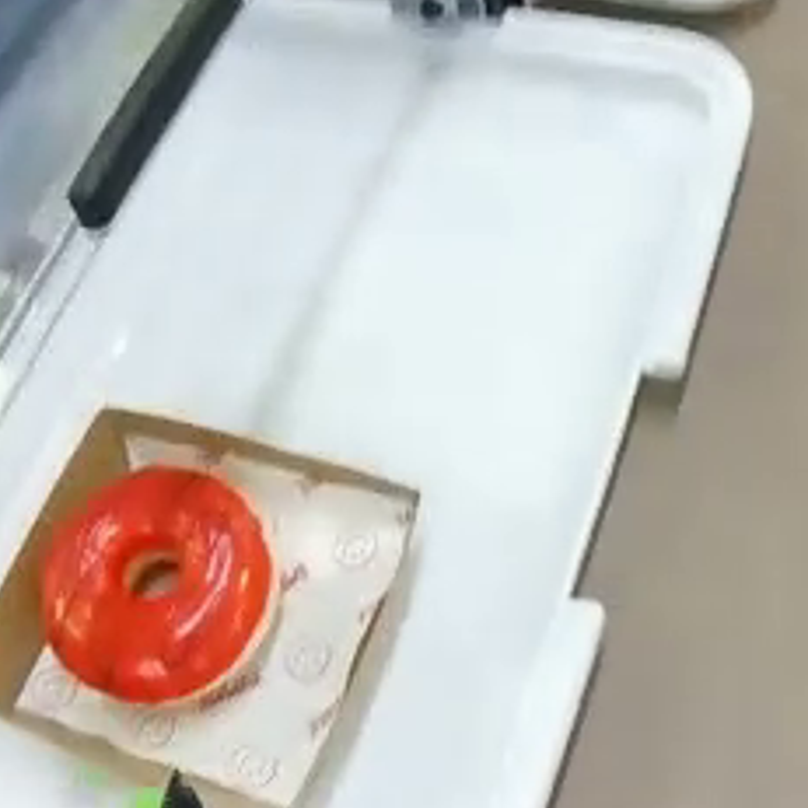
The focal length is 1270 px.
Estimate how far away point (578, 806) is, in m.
0.42
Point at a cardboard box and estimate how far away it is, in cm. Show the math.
Location: (341, 526)
Edge pixels: (120, 772), (257, 442)
Apparent size = √((257 - 120)² + (772 - 442)²) = 357 px
True size ≈ 13.5 cm
Distance = focal length × true size / apparent size = 1270 × 13.5 / 357 = 48.0 cm
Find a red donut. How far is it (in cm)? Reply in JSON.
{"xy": [159, 568], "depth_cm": 46.7}
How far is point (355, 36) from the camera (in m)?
0.62
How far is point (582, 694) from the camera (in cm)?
44.3
